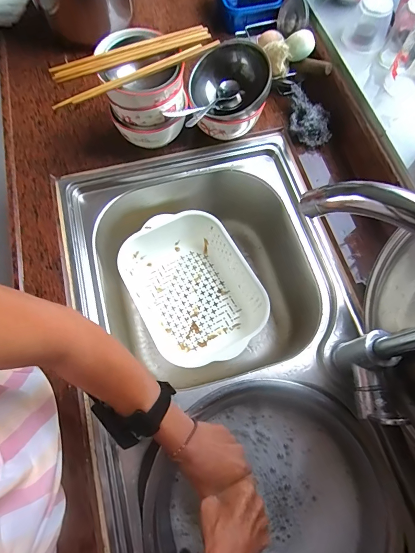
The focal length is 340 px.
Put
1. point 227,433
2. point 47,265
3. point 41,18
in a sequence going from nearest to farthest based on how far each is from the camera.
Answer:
point 227,433 → point 47,265 → point 41,18

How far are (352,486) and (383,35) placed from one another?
28.65 inches

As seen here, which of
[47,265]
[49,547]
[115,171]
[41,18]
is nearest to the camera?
[49,547]

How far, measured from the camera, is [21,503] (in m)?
0.283

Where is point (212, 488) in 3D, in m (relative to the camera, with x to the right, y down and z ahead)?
(0.006, 0.260, 0.415)

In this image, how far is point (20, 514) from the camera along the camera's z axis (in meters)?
0.278

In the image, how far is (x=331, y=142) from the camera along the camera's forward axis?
0.614 meters

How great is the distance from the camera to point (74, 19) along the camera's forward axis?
2.665ft

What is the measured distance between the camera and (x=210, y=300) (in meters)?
0.729

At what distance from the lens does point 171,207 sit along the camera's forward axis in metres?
0.710

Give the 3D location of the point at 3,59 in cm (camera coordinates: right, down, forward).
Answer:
(-40.6, -43.3, 67.6)

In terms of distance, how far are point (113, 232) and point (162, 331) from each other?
222mm

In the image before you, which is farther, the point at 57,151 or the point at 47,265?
the point at 57,151

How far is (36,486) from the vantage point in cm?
30.7

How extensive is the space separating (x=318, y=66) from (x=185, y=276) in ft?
1.547

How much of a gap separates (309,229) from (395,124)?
245 millimetres

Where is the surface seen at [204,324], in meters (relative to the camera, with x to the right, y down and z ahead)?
(-0.006, 0.101, 0.710)

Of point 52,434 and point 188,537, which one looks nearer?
point 52,434

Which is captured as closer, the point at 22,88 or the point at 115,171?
the point at 115,171

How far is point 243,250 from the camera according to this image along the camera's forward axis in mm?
781

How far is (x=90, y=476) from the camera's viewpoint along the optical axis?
0.424m

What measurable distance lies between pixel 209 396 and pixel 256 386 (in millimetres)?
70
